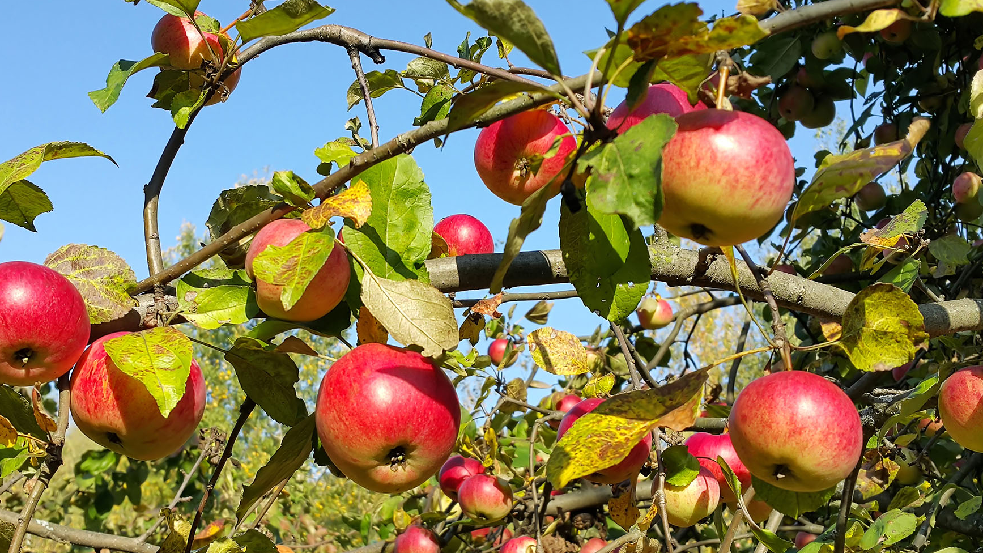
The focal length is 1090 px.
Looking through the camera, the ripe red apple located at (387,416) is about 512 mm away.
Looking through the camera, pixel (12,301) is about 503 mm away.
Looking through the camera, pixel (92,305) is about 545 mm away.
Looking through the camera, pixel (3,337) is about 502 mm away.
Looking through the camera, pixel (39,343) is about 514 mm away.
